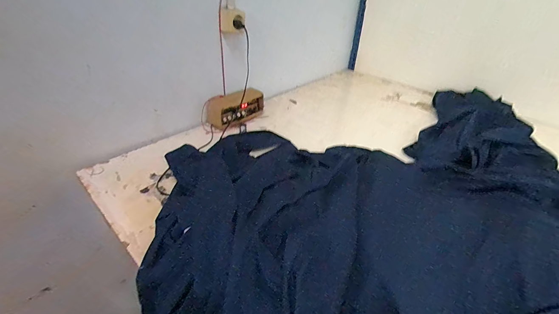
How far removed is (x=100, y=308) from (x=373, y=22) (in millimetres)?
1507

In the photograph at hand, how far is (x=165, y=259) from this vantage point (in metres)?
0.43

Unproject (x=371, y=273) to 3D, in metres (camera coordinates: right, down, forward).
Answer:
(0.146, 0.185, 0.427)

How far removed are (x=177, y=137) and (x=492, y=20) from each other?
1159 mm

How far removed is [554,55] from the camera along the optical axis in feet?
2.98

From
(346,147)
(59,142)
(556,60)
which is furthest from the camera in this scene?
(556,60)

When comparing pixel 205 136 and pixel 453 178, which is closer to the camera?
pixel 453 178

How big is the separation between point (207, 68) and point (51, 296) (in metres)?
0.80

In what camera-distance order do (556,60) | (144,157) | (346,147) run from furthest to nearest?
(556,60) > (346,147) > (144,157)

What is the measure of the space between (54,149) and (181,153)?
246mm

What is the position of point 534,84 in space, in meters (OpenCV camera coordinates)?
(0.915, -0.260, 0.965)

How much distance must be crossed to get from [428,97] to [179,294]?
43.40 inches

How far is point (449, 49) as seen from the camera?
106.7 centimetres

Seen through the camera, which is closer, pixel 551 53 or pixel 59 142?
pixel 59 142

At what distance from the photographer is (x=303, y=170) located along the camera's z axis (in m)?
0.63

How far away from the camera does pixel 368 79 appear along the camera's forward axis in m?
1.22

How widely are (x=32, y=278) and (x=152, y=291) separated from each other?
1.907 ft

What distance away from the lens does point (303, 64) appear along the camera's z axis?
1.09 m

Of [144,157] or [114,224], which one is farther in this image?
[144,157]

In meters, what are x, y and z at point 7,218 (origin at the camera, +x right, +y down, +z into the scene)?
(-0.644, 0.146, 0.638)

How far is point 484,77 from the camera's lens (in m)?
1.04

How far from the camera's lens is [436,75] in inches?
44.04

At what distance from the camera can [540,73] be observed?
945mm
